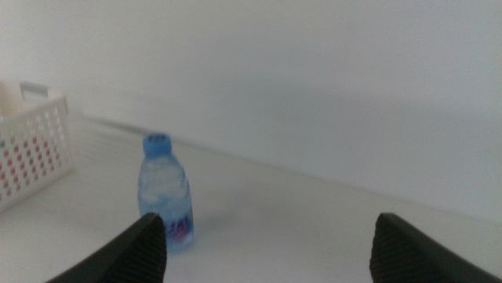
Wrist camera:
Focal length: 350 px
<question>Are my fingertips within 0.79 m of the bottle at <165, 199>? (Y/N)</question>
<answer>Y.</answer>
